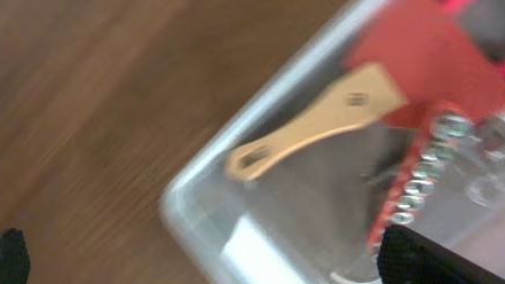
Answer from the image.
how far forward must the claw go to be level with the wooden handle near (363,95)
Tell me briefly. 0.161 m in the pointing direction.
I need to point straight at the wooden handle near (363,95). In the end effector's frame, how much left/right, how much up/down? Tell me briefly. It's 0.107 m right and 0.026 m down.
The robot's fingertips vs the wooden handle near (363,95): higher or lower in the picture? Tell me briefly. In the picture, the robot's fingertips appear lower than the wooden handle near (363,95).
